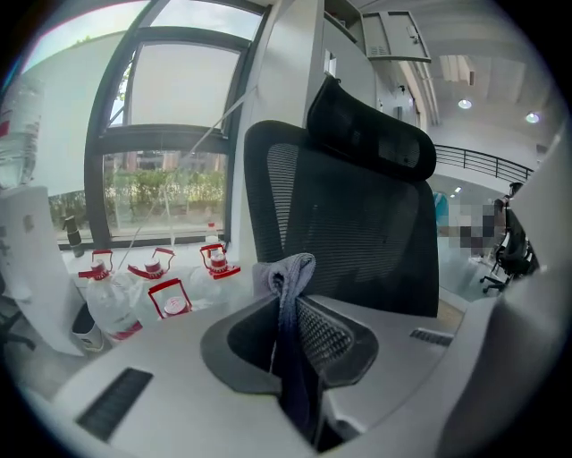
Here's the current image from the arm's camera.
The point at <349, 157> — depth?
a. 0.237 m
b. 0.425 m
a

Quick one: how much further out is the point at <244, 202> than the point at <387, 217>?
a. 0.379 m
b. 0.534 m
a

Please tell me the depth of the point at <287, 148> as seen from the camera.
a. 2.218 m
b. 0.217 m
c. 1.022 m
d. 0.471 m
b

For this image, determine the depth of the point at <307, 245>.
a. 0.355 m
b. 0.226 m
b

Depth estimate for the point at <272, 254>, please.
a. 0.423 m
b. 0.201 m
b

Please report the distance between the lens and the point at <312, 124>.
a. 0.262 m
b. 0.181 m
b

If you stretched a string from the point at <272, 254> straight to the point at <287, 148>, how long would it be?
a. 0.115 m
b. 0.181 m
b

